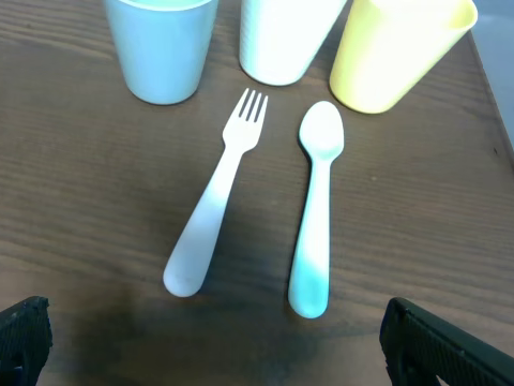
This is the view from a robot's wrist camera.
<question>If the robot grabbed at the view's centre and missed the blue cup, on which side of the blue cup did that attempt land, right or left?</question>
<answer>right</answer>
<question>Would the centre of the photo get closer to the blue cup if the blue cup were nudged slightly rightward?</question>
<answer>yes</answer>
